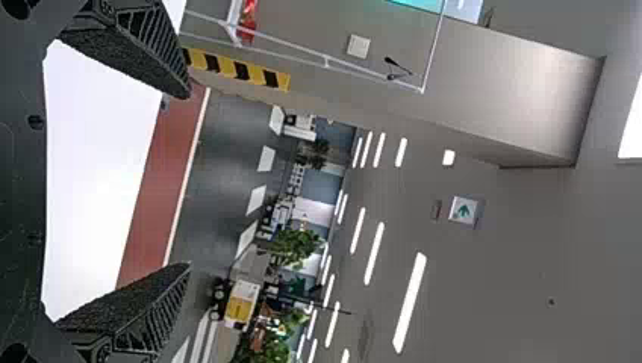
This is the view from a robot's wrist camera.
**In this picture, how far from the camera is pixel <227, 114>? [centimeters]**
382.2 cm

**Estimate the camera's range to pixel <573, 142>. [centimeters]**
206.1 cm

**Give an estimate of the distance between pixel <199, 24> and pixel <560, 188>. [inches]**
99.7 in

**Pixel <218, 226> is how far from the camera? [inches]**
185.7 in

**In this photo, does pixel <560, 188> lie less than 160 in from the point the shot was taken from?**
yes

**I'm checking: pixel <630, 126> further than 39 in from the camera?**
yes

